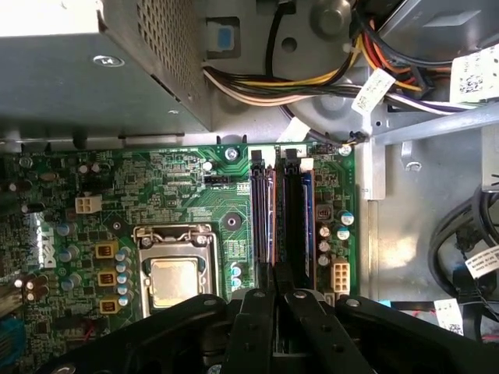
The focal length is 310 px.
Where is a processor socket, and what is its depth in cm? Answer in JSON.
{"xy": [177, 253], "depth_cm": 19.7}
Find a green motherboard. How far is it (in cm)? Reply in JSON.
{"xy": [89, 218], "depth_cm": 19.9}
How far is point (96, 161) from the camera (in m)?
0.198
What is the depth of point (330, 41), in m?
0.202
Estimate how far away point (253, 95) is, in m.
0.188
